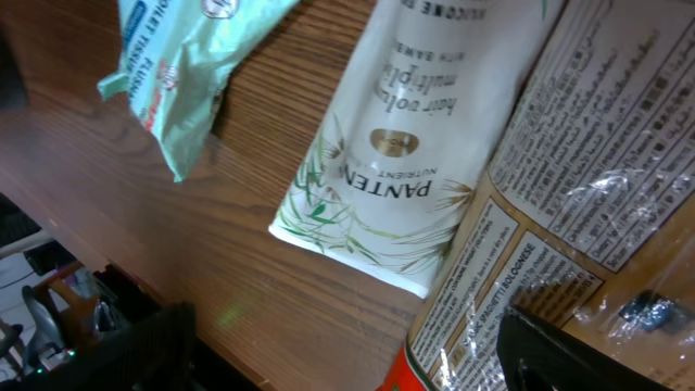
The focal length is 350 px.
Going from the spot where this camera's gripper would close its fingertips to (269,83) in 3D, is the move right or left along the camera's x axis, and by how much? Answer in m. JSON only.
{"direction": "left", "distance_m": 0.033}

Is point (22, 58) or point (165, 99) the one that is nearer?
point (165, 99)

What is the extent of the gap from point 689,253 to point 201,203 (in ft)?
0.759

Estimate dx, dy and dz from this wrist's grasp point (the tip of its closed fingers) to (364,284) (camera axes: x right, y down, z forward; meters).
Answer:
(0.010, 0.011, 0.084)

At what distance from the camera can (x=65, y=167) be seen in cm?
35.0

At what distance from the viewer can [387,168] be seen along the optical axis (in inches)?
3.73

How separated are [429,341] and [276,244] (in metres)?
0.109

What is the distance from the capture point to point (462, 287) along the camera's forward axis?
0.358 ft

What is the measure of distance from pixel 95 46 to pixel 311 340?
9.34 inches

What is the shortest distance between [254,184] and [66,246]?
1.409 feet

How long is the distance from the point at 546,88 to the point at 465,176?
1.29 inches

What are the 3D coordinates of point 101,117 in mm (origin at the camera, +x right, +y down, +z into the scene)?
(-183, -57, 263)

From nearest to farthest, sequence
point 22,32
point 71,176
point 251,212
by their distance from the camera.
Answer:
point 251,212, point 22,32, point 71,176

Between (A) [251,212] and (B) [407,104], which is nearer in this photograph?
(B) [407,104]

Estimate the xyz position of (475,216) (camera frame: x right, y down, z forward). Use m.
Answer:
(0.039, 0.007, 0.105)

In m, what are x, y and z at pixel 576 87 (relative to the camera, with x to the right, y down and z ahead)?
(0.049, -0.023, 0.074)

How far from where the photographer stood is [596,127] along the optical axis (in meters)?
0.071

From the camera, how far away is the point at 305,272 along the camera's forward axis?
7.92 inches

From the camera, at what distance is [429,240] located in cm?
12.0

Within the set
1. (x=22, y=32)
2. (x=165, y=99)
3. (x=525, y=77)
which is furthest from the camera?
(x=22, y=32)

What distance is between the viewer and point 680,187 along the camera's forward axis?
6.3cm

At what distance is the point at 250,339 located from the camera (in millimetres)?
275

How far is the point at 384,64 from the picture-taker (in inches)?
3.14

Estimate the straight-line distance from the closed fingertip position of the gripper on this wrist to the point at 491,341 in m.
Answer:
0.046

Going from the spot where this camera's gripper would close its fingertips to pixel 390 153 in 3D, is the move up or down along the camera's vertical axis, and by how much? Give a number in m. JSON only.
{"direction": "up", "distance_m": 0.045}

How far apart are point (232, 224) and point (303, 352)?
0.329 feet
